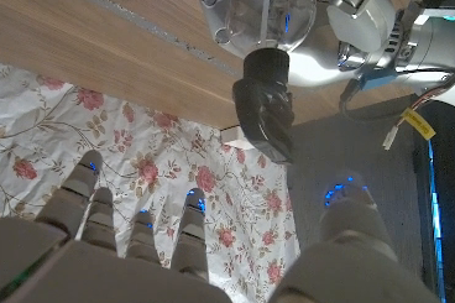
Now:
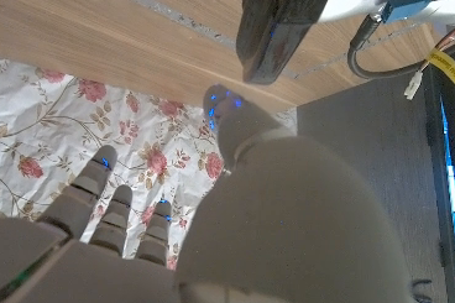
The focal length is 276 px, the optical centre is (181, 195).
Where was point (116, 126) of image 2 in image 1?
[111, 135]
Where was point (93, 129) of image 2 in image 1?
[88, 136]
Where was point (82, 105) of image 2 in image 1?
[79, 113]
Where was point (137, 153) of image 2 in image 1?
[130, 162]
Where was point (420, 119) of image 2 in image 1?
[408, 147]
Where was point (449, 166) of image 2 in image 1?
[433, 193]
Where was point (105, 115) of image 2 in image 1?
[101, 123]
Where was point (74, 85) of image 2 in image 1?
[73, 93]
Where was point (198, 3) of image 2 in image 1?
[193, 29]
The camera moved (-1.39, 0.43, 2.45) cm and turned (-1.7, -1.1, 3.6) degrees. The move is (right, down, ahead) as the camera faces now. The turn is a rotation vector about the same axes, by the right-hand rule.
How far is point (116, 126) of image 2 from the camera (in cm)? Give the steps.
Same point in image 1: (111, 135)
Lens distortion: small, but non-square pixels can throw off triangulation
Depth ≈ 63.3 cm
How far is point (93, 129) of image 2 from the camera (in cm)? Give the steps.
Same point in image 1: (88, 136)
Lens distortion: small, but non-square pixels can throw off triangulation
Depth ≈ 59.7 cm
